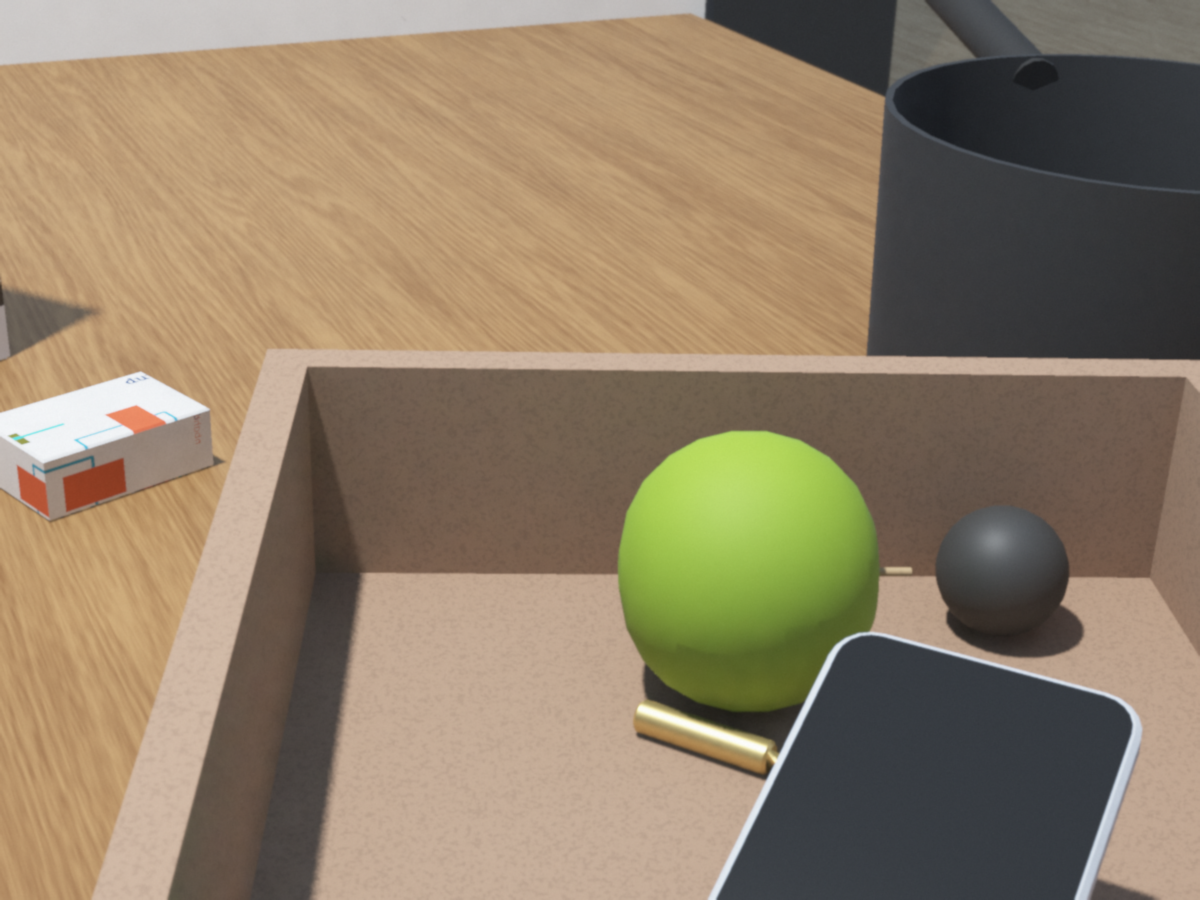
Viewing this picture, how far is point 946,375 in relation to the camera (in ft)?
1.871

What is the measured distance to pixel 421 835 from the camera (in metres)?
0.470

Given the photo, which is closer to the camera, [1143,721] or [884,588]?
[1143,721]

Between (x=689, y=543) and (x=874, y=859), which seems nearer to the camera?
(x=874, y=859)

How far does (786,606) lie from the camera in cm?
48.2

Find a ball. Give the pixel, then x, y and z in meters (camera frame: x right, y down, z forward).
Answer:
(1002, 570), at (0.119, 0.036, 0.545)

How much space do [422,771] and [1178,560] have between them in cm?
25.0

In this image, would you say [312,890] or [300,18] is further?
[300,18]

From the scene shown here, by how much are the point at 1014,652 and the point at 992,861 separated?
0.169m

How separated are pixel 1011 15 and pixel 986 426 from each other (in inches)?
186.69

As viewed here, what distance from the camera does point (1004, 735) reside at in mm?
422

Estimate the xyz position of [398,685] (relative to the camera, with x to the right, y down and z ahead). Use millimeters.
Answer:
(-58, 68, 533)

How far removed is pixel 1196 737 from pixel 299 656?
260mm

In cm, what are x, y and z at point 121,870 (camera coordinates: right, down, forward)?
(-8.9, 7.8, 34.2)

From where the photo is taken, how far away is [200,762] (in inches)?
14.70

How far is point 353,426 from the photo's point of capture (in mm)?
569

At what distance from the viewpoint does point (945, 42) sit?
473.1 centimetres

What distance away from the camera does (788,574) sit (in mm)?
481
